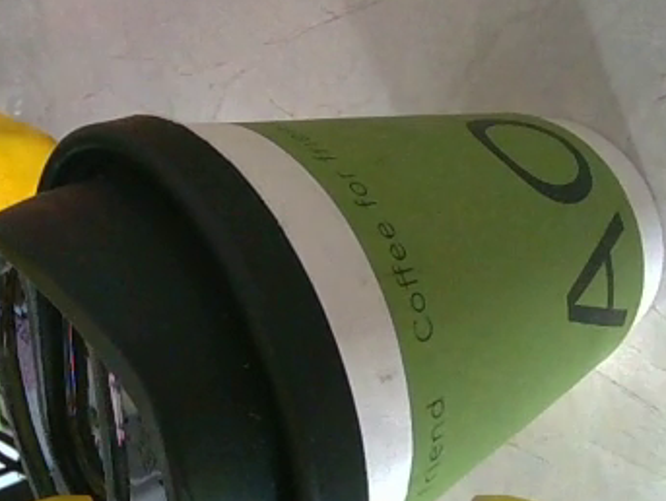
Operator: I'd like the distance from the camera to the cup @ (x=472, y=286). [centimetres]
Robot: 11.4
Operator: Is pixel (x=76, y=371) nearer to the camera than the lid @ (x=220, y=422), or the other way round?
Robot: lid @ (x=220, y=422)
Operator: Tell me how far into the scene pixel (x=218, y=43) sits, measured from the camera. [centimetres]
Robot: 28.6
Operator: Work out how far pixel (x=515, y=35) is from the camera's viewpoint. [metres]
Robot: 0.192
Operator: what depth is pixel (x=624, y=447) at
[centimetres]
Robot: 19.6
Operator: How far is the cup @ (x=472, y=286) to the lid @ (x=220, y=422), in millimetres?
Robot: 45
